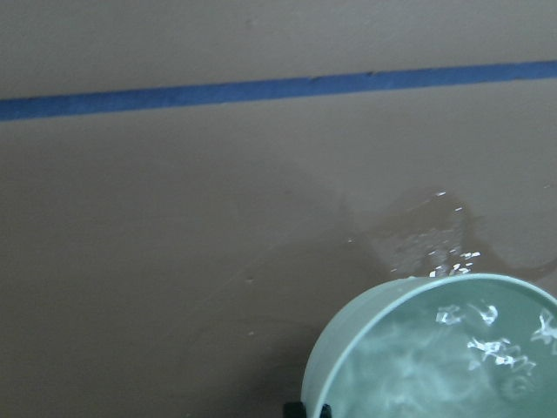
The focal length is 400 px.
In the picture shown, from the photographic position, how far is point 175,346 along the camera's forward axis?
20.9 cm

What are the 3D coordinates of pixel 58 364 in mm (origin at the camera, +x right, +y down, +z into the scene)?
(-109, 76, 199)

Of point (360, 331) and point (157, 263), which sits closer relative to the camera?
point (360, 331)

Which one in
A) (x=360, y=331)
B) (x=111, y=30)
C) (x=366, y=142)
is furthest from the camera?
(x=366, y=142)

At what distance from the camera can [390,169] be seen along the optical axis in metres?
0.222

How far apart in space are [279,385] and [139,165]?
0.452ft

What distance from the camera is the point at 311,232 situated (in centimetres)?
21.7

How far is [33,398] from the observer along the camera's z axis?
0.651 ft

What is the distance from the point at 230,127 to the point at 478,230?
15.3cm

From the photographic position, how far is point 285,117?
0.686ft

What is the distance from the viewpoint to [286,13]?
0.205 meters

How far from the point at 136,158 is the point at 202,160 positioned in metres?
0.032

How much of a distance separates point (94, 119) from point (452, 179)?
0.628ft

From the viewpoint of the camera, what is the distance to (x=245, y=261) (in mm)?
211

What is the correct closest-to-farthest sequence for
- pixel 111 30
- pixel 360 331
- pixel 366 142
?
1. pixel 360 331
2. pixel 111 30
3. pixel 366 142

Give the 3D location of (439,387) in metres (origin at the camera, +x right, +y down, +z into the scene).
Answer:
(0.076, 0.084, 0.193)

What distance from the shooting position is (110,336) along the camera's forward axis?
20.3 cm

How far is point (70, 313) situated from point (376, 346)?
0.148 metres

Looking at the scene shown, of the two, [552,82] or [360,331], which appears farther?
[552,82]

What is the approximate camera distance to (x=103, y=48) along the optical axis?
0.191m

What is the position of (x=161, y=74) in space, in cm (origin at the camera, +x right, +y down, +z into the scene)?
(-5.7, -6.6, 19.7)

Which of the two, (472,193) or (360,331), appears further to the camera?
(472,193)
